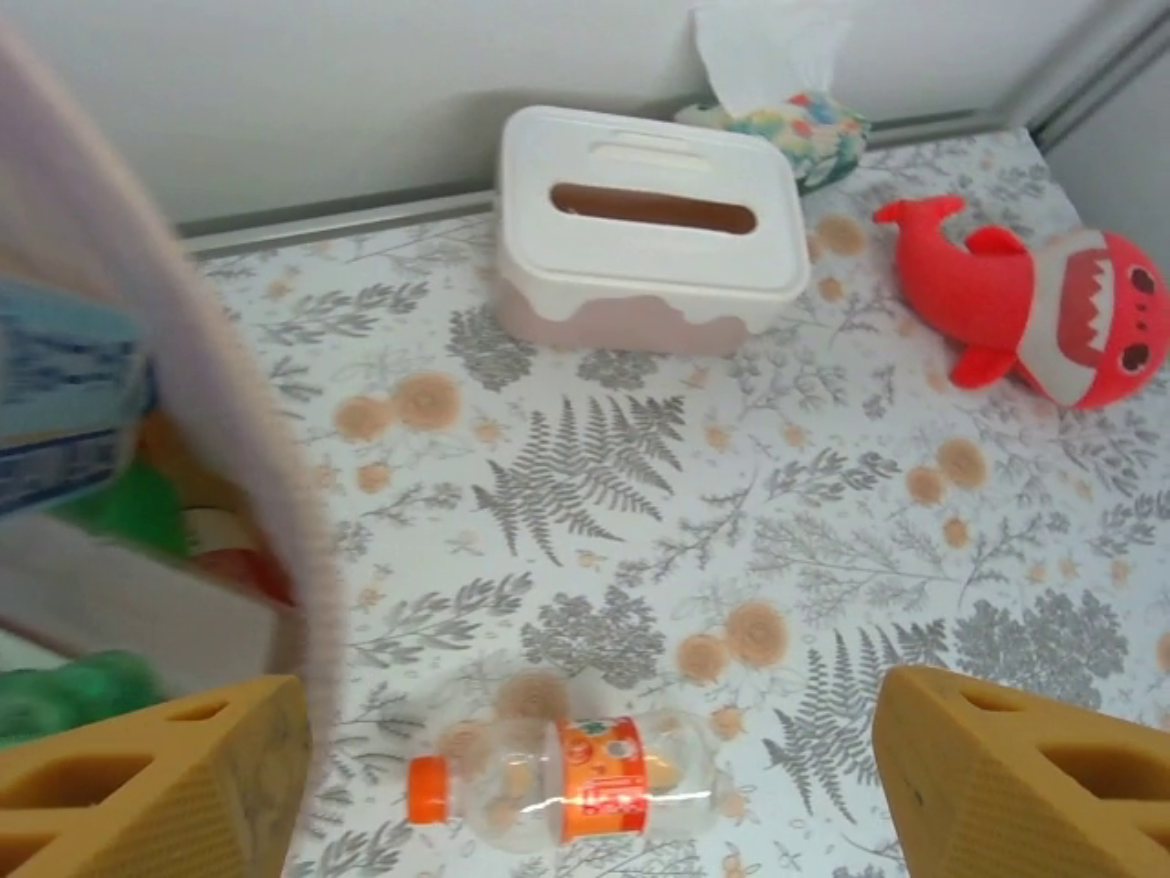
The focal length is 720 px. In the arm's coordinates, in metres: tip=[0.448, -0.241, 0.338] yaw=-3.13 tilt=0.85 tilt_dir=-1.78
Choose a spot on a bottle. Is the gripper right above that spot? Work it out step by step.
Bottle: pixel (534, 785)
Spot straight below the gripper: (450, 724)
Offset right in the image ≈ 0.045 m
Offset up in the image ≈ -0.032 m
Image right, in the arm's axes = (cos(yaw), sin(yaw)) = (cos(-3.13), sin(-3.13)) = (-1.000, -0.012)
Image up, in the arm's axes = (-sin(yaw), cos(yaw)) = (0.012, -1.000)
Move = offset right × image right + offset up × image up = 0.045 × (-1.000, -0.012) + (-0.032) × (0.012, -1.000) = (-0.045, 0.031) m
New position = tip + move = (0.448, -0.241) + (-0.045, 0.031) = (0.403, -0.210) m
Distance to move = √((-0.045)² + 0.031²) = 0.055 m
Lined up (within 0.02 m)? 0.055 ≥ 0.02, so no
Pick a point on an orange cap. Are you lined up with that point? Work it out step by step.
Orange cap: pixel (428, 769)
Spot straight below the gripper: (450, 724)
Offset right in the image ≈ -0.011 m
Offset up in the image ≈ -0.021 m
Image right, in the arm's axes = (cos(yaw), sin(yaw)) = (cos(-3.13), sin(-3.13)) = (-1.000, -0.012)
Image up, in the arm's axes = (-sin(yaw), cos(yaw)) = (0.012, -1.000)
Move = offset right × image right + offset up × image up = -0.011 × (-1.000, -0.012) + (-0.021) × (0.012, -1.000) = (0.011, 0.021) m
New position = tip + move = (0.448, -0.241) + (0.011, 0.021) = (0.459, -0.220) m
Distance to move = √(0.011² + 0.021²) = 0.024 m
Lined up (within 0.02 m)? 0.024 ≥ 0.02, so no
